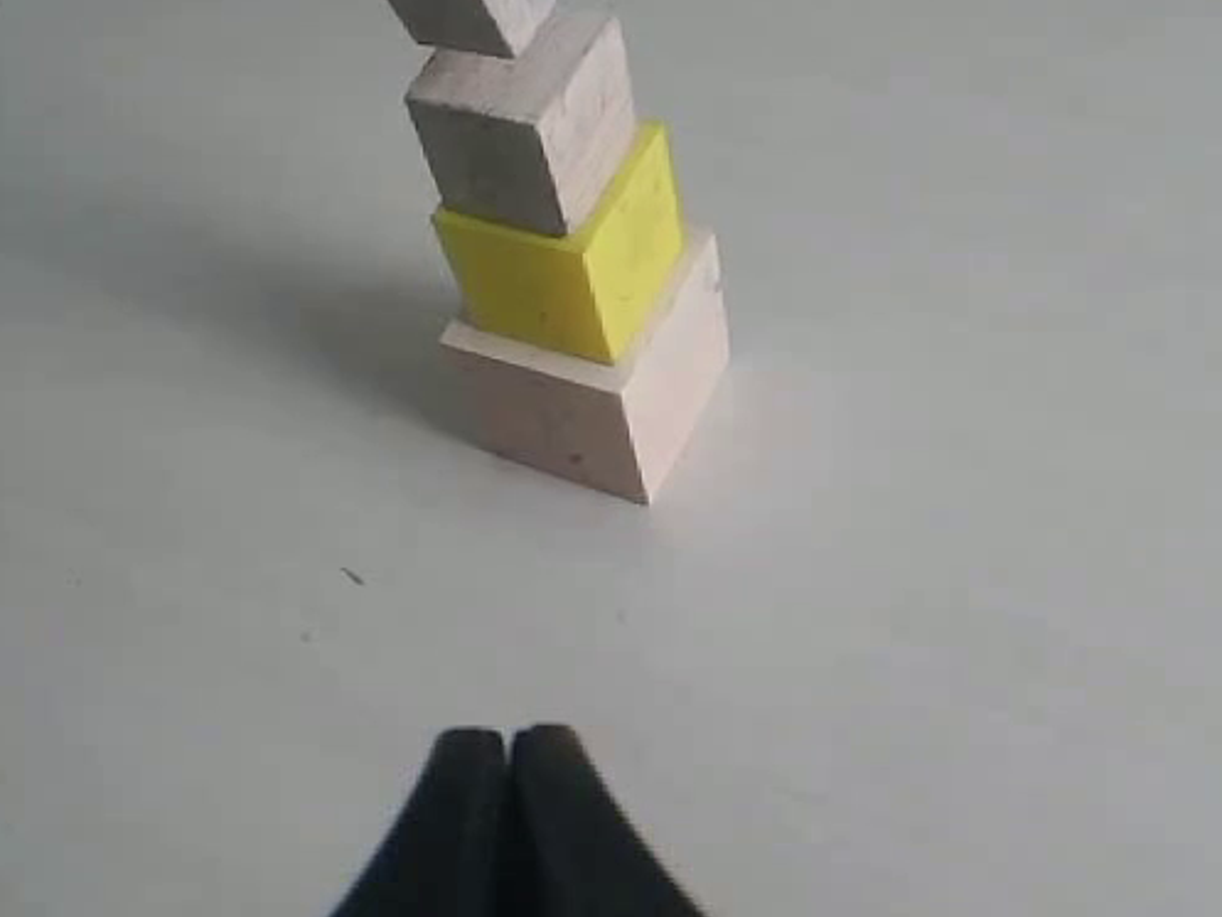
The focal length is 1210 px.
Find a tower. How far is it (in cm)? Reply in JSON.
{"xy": [586, 338], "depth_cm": 42.6}
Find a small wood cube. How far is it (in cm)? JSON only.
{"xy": [608, 428], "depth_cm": 45.5}
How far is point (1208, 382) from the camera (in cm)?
46.5
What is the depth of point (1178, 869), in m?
0.381
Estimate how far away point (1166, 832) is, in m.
0.387
